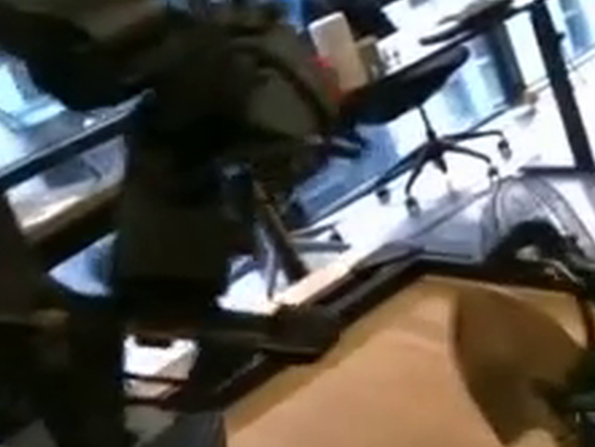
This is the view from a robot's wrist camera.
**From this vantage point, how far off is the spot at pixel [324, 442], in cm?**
Its depth is about 67.1 centimeters.

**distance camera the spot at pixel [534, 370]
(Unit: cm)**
33.3 centimeters.

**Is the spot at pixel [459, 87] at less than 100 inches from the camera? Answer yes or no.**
No.

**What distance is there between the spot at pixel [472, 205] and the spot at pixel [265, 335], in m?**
About 3.219 meters apart.

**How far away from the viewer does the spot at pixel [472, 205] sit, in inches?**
The camera is 141.2 inches from the spot at pixel [472, 205].

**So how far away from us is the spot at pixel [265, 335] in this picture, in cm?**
It's roughly 45.5 centimeters from the lens.

